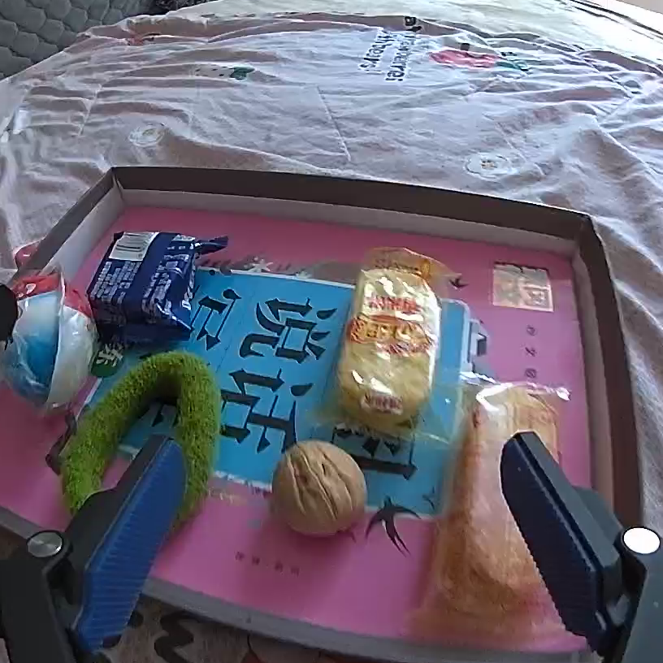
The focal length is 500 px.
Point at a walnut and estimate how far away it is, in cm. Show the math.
Location: (318, 487)
Endpoints: (271, 488), (366, 488)
Size in pixels = 366 - 271 = 95 px
Physical size ≈ 3.3 cm
Depth = focal length · physical size / size in pixels = 500 · 3.3 / 95 = 17.4 cm
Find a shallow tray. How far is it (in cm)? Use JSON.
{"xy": [615, 356], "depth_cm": 19.5}
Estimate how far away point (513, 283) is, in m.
0.256
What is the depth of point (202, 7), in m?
0.831
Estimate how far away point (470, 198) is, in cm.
26.8
